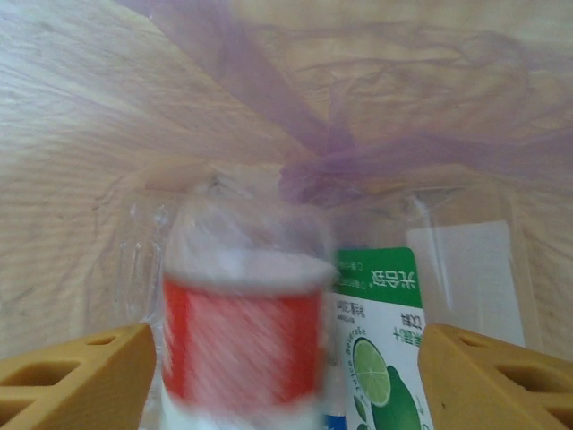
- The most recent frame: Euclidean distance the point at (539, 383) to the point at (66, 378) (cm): 9.2
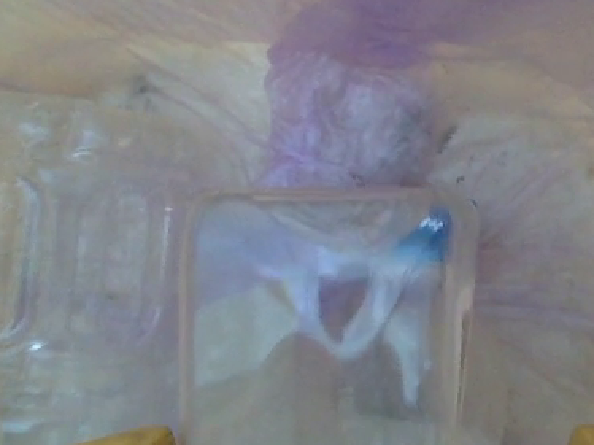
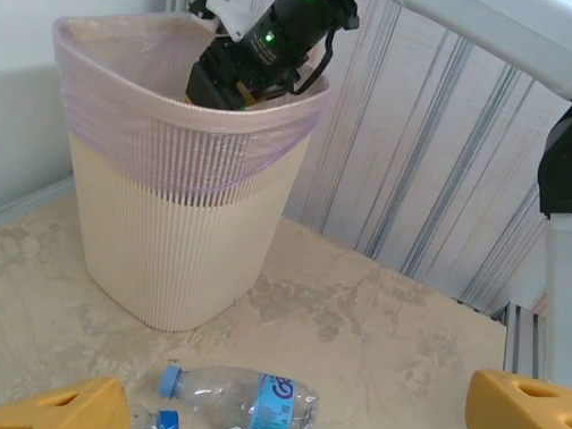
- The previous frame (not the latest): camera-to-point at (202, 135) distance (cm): 20.0
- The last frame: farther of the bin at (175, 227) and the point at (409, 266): point at (409, 266)
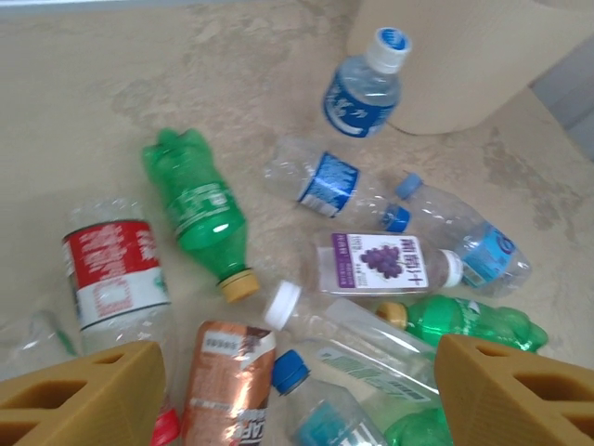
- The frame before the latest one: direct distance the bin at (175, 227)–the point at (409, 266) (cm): 51.2
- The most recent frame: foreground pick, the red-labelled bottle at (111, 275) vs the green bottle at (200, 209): red-labelled bottle
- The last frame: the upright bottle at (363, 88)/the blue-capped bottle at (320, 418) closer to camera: blue-capped bottle
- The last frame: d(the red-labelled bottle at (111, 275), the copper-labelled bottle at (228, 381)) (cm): 10.6
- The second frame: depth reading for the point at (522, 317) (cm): 18.8
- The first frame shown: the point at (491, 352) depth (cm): 7.4
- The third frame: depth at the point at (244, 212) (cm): 46.2
